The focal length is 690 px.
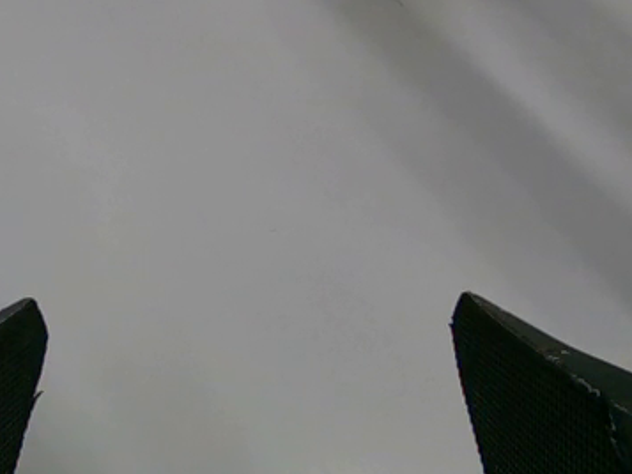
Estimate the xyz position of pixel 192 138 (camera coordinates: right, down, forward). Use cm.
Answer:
(-7.7, -6.0, 42.0)

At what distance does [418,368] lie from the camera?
1.223 ft

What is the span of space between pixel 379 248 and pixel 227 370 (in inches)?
4.68

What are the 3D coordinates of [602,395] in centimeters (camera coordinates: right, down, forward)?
(3.7, 2.1, 9.3)

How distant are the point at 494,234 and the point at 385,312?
9.6 centimetres

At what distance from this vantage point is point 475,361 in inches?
5.41

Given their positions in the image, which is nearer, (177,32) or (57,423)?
(57,423)

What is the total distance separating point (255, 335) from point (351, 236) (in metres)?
0.088

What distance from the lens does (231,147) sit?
0.423 metres

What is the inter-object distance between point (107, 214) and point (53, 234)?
0.102 feet

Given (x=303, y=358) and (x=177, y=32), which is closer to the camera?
(x=303, y=358)

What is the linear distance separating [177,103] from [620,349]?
0.990ft

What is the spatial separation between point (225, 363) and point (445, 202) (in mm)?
177

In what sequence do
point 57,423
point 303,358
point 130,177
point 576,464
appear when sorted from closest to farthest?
point 576,464
point 57,423
point 303,358
point 130,177

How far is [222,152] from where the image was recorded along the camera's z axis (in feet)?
1.377

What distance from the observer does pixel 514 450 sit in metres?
0.118

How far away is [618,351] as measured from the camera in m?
0.409

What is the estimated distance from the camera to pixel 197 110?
433 mm

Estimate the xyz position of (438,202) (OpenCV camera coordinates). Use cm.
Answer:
(7.5, -2.2, 43.8)

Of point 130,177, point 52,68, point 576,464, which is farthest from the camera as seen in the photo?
point 52,68

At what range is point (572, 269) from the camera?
433 mm

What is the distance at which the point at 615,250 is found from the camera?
0.450 m

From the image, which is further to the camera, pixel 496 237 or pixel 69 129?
pixel 496 237
